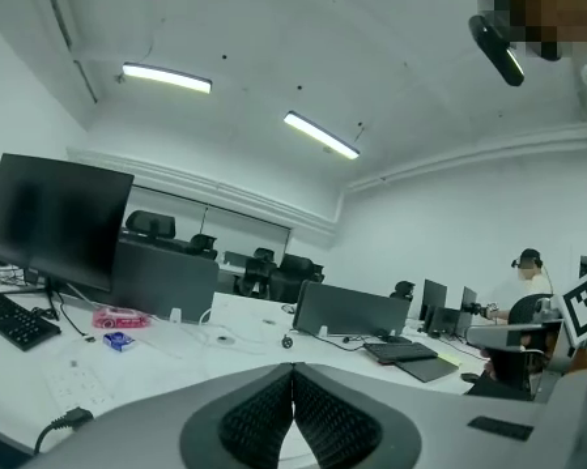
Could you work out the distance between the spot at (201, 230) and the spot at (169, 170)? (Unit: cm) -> about 125.3 cm
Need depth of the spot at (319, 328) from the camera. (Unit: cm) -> about 85.7 cm
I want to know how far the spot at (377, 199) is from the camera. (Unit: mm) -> about 3531 mm
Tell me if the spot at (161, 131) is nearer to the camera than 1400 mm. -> no
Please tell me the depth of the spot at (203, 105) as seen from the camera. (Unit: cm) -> about 293.3 cm
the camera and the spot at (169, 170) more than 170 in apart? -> no
